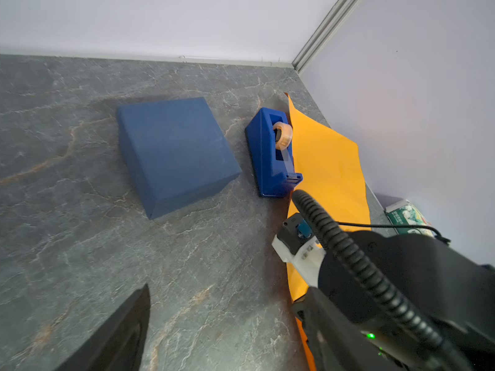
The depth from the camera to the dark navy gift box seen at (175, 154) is 10.6 inches.
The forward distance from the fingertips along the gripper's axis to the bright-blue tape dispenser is 11.6 inches.
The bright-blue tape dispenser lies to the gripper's right.
